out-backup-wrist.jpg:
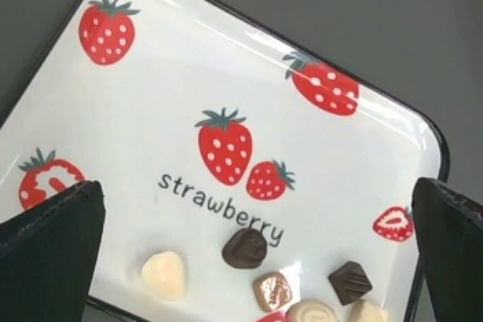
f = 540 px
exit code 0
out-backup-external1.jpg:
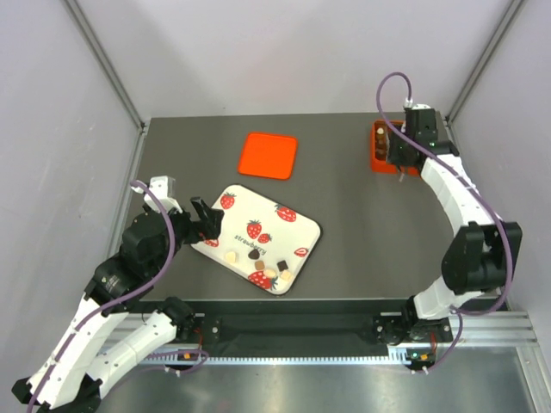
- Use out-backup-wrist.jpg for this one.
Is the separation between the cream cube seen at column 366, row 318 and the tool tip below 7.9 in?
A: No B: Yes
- A
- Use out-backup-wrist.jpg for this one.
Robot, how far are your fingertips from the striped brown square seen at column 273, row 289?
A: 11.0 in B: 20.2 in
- A
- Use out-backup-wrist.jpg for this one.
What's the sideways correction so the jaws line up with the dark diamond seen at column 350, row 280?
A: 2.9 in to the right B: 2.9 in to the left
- A
